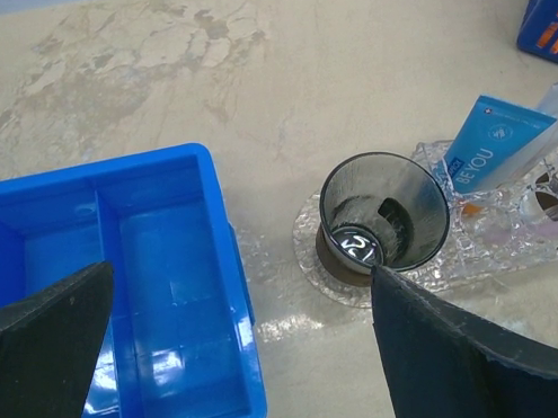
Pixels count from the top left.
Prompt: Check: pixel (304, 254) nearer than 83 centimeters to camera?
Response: yes

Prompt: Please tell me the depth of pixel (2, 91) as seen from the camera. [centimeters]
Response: roughly 43.5 centimeters

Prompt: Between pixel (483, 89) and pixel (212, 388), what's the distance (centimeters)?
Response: roughly 39.3 centimeters

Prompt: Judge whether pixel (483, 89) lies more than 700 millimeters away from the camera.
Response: no

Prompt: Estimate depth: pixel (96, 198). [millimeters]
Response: roughly 327 millimeters

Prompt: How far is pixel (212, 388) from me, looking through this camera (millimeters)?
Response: roughly 337 millimeters

